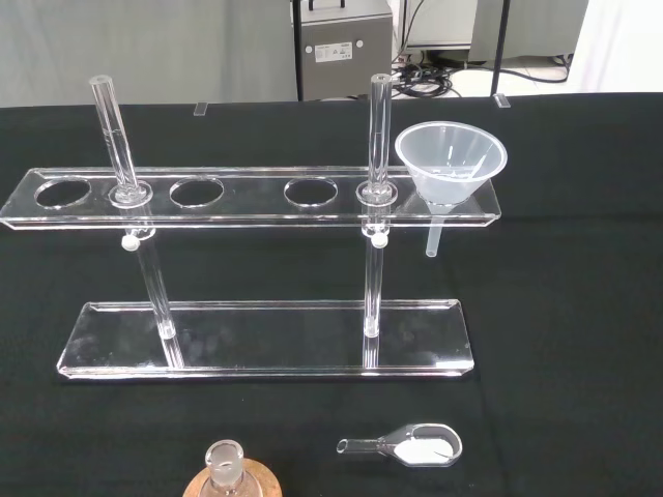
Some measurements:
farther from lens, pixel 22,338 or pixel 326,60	pixel 326,60
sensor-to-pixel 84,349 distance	643 mm
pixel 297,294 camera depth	706 mm
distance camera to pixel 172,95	1653 mm
